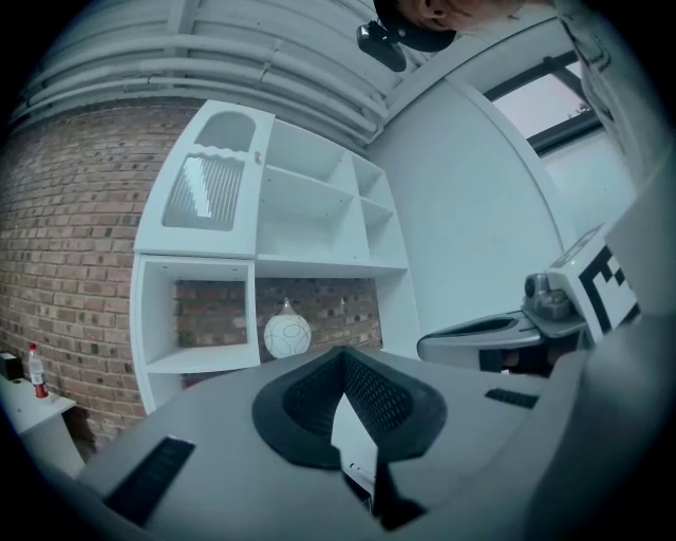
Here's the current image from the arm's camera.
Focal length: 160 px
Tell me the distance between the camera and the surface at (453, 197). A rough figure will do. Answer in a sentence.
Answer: The surface at (453, 197) is at a depth of 84 centimeters.
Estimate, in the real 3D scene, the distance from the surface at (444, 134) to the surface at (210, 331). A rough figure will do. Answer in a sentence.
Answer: The Euclidean distance from the surface at (444, 134) to the surface at (210, 331) measures 177 centimeters.
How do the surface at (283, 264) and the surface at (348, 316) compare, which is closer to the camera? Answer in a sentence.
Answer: Of the surface at (283, 264) and the surface at (348, 316), the lower depth value goes to the surface at (283, 264).
